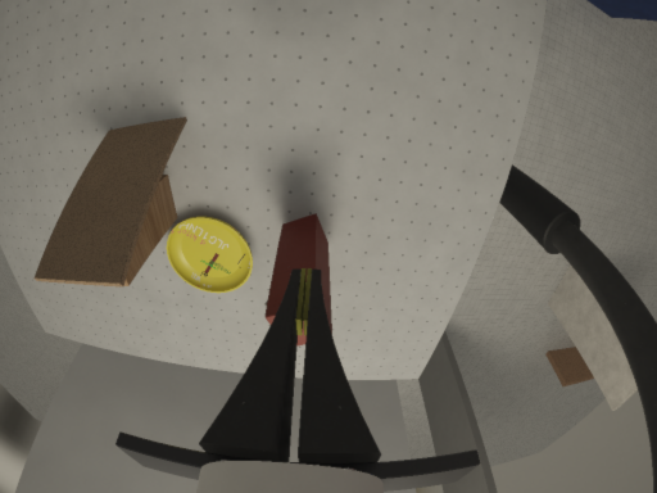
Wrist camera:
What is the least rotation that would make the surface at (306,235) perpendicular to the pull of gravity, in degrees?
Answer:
90 deg
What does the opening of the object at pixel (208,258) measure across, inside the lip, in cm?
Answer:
13.3 centimeters
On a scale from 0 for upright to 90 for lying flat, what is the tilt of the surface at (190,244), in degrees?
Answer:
90 deg
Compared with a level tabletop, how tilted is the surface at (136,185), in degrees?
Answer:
66 deg
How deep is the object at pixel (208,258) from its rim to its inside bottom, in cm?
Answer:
1.7 centimeters
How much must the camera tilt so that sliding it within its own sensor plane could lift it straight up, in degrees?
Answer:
57 deg
